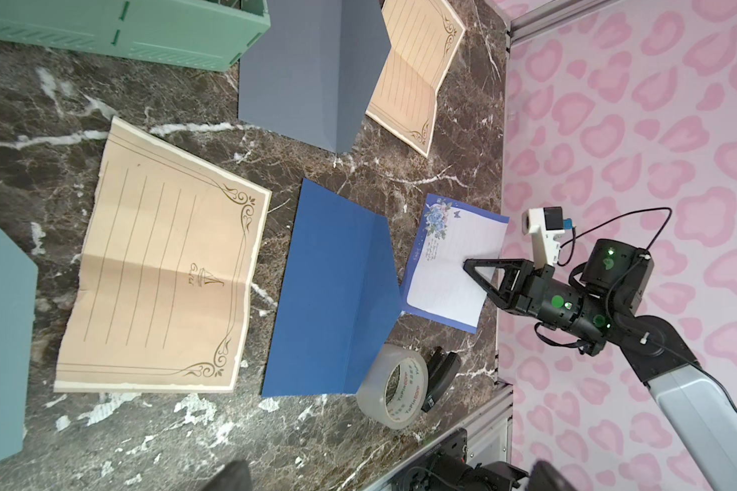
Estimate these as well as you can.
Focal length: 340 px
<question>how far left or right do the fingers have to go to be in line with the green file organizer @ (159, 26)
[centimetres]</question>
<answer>Left 14.8 cm</answer>
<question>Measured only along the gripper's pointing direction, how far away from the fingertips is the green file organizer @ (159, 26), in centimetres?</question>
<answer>20.1 cm</answer>
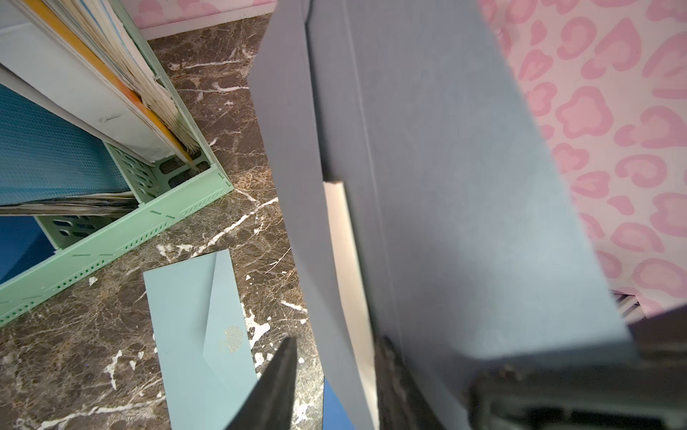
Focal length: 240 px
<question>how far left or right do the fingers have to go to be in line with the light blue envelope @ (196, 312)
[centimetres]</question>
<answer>Left 18.7 cm</answer>
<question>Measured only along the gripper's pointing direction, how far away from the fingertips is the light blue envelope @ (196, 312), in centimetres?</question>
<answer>17.1 cm</answer>
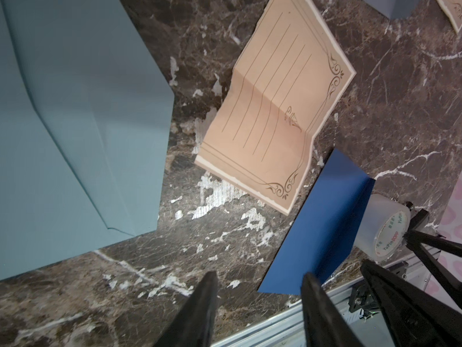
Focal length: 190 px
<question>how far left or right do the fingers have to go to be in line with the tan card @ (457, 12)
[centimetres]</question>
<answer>Right 29.3 cm</answer>
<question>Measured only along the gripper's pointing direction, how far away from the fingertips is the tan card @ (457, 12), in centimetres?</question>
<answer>29.2 cm</answer>
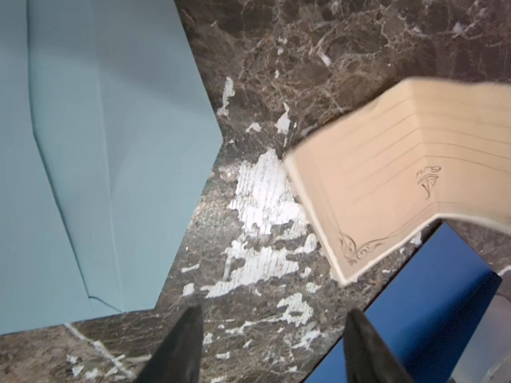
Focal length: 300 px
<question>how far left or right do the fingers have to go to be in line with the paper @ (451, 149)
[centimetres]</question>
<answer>Right 12.0 cm</answer>
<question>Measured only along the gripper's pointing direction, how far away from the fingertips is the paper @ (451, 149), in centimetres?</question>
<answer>12.1 cm</answer>
